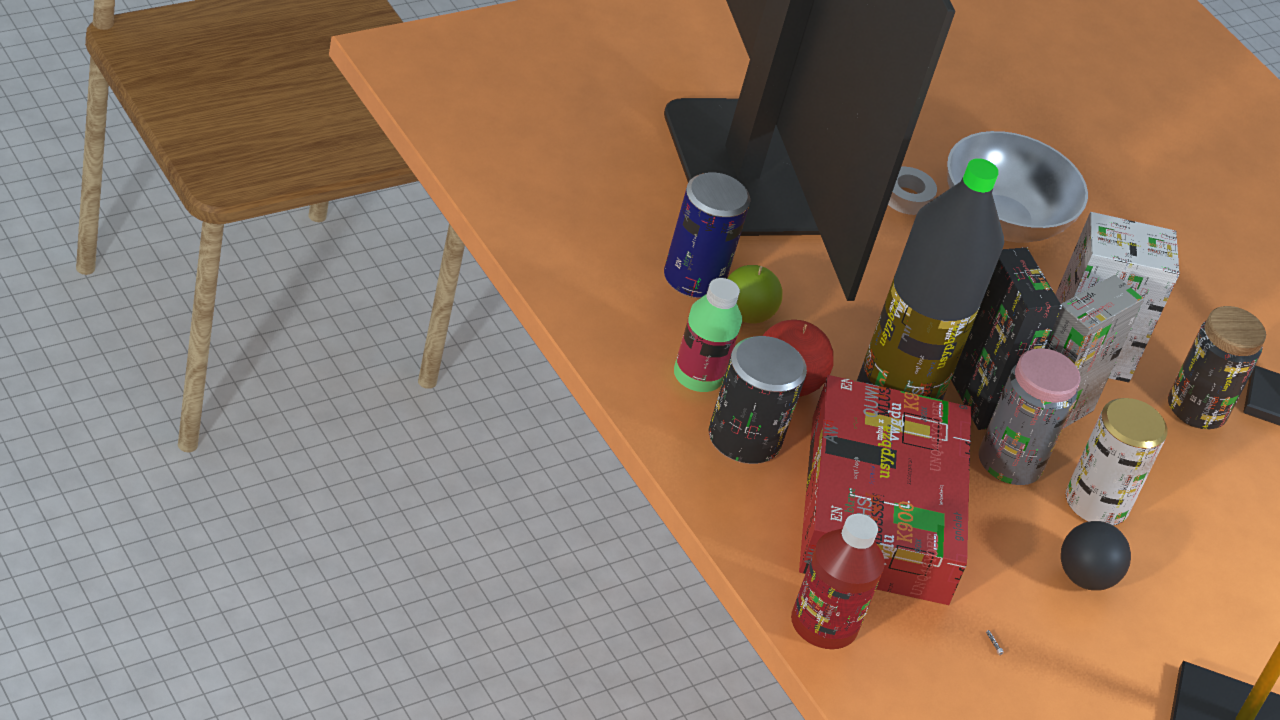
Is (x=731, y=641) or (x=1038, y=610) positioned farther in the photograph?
(x=731, y=641)

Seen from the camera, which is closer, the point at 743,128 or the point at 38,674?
the point at 743,128

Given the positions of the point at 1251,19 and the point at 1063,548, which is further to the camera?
the point at 1251,19

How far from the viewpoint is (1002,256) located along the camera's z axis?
259.3 centimetres

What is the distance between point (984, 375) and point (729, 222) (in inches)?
11.74

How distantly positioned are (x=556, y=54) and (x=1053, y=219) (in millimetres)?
585

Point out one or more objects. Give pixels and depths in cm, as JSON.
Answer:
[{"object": "can", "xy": [706, 233], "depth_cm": 265.4}]

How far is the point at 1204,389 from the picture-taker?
2.689 metres

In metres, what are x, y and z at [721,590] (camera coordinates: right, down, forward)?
(0.076, 0.215, 2.461)

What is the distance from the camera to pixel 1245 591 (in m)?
2.575

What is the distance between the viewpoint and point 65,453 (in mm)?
3644

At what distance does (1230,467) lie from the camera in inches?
106.22

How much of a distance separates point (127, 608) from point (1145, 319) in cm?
147.1

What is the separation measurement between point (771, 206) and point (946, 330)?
35.6cm

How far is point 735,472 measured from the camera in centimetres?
255.2

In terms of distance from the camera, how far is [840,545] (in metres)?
2.351

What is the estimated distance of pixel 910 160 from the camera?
2.955 metres

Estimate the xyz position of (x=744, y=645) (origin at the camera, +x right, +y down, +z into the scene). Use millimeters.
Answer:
(144, 395, 3640)
